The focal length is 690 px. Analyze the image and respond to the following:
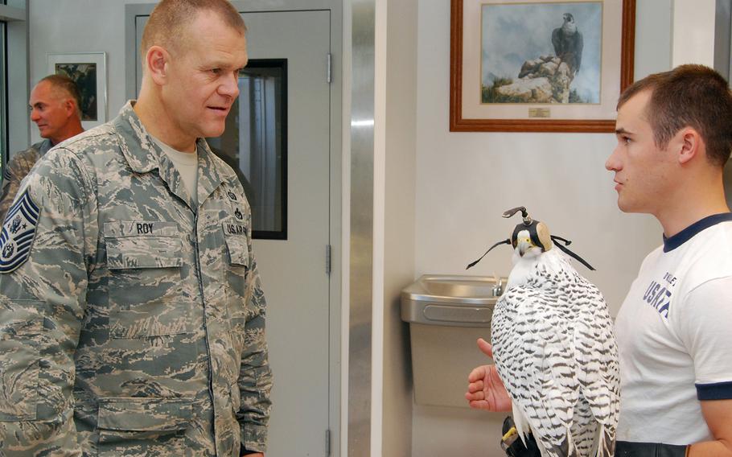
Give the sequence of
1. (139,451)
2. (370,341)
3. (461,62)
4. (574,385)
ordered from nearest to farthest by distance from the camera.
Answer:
(574,385)
(139,451)
(370,341)
(461,62)

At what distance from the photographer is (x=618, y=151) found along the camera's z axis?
1.39 metres

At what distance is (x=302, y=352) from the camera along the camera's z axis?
9.95ft

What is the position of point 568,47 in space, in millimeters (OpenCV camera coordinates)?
(815, -731, 2770)

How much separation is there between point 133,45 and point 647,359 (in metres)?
2.64

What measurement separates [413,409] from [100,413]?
1.92 meters

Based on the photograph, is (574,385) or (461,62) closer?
(574,385)

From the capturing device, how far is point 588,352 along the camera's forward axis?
43.1 inches

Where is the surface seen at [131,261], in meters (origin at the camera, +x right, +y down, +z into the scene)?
(-0.43, 0.06, 1.27)

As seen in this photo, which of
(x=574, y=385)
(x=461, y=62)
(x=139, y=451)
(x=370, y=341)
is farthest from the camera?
(x=461, y=62)

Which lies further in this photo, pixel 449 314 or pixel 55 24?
pixel 55 24

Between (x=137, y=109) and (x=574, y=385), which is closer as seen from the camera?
(x=574, y=385)

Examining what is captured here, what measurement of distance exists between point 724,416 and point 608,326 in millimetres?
240

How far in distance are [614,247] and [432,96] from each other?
97 centimetres

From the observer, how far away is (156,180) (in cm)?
136

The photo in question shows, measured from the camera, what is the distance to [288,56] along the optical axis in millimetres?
2971

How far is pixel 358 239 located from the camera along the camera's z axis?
2.40m

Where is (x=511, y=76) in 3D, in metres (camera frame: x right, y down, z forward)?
(0.60, -0.63, 2.82)

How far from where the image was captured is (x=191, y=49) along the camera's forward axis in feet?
4.48

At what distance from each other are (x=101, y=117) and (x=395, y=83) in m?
1.48

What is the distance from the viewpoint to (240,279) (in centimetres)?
149

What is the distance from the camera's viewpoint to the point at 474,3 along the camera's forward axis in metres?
2.81

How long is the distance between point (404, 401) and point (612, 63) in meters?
1.60
